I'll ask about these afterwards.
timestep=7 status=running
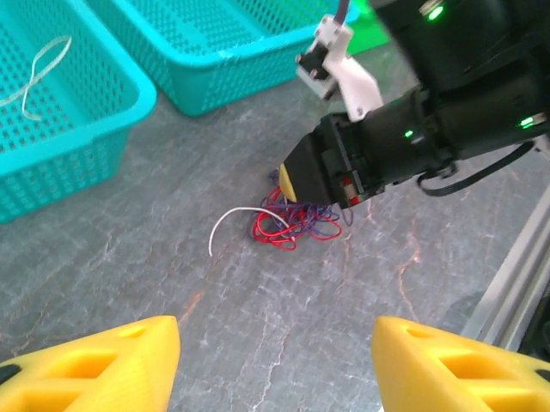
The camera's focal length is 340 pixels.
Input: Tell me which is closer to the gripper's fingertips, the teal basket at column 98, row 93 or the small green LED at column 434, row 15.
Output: The small green LED.
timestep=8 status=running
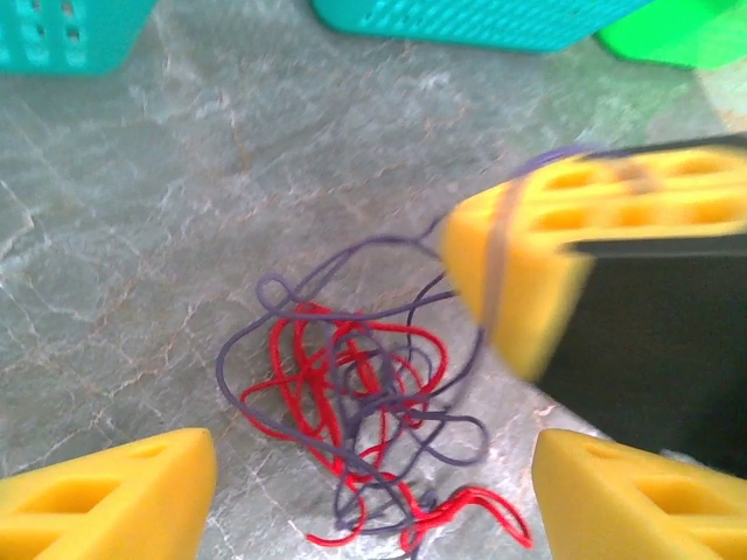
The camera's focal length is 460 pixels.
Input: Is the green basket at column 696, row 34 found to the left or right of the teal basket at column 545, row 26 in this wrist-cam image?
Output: Right.
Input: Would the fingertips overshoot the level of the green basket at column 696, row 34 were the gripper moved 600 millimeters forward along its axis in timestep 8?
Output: Yes.
